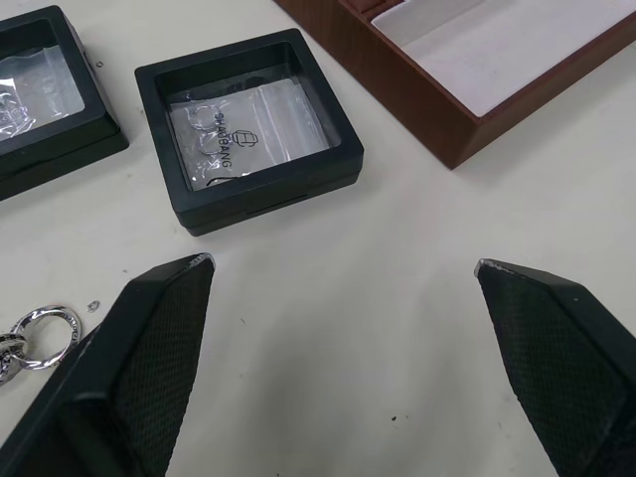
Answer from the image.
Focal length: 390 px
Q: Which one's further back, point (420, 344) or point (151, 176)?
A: point (151, 176)
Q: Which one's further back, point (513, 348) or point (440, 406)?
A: point (440, 406)
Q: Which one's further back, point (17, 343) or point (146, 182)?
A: point (146, 182)
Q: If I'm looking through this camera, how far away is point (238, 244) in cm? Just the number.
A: 13.5
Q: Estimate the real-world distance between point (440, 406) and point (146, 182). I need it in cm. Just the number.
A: 12.6
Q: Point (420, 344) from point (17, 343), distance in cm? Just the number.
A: 12.3
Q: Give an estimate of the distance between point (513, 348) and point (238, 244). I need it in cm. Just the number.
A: 8.9
